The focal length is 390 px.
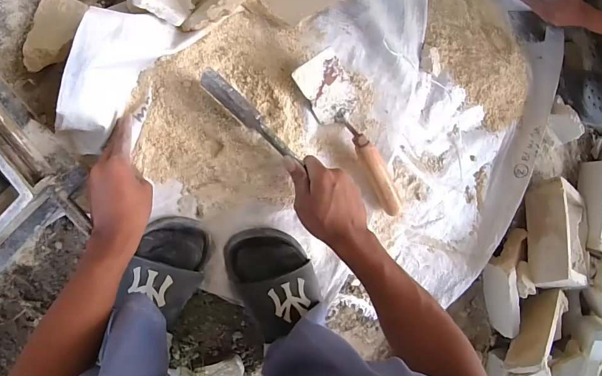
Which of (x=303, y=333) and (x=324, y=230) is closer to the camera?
(x=303, y=333)

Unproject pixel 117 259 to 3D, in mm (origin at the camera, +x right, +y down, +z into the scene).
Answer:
(-195, 78, 374)

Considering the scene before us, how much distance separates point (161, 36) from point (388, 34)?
1.089 ft

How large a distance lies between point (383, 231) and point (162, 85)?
1.318 feet

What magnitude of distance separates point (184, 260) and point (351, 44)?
0.40 meters

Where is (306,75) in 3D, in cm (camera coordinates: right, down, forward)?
(1.2, -15.0, 50.3)

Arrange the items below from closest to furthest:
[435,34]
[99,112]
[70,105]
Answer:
[70,105] → [99,112] → [435,34]

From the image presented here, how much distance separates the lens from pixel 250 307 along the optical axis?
52.8 centimetres

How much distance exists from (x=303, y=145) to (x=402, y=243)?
0.24m

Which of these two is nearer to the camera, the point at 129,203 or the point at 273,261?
the point at 129,203

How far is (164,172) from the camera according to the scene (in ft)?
1.62

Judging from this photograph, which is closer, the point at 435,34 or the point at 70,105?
the point at 70,105

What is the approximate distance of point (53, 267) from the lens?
0.47m

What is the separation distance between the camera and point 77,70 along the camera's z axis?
35.5cm

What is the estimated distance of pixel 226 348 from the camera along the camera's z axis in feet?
1.82

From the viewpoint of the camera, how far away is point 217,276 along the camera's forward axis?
528 mm

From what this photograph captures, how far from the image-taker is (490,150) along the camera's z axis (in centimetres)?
67.1

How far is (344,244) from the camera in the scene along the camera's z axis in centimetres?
46.5

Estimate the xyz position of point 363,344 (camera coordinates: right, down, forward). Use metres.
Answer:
(0.127, 0.276, 0.653)

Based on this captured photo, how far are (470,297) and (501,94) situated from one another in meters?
0.40

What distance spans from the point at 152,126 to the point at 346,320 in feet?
1.42

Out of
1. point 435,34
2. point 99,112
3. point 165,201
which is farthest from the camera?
point 435,34

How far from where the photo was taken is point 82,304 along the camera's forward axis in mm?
319
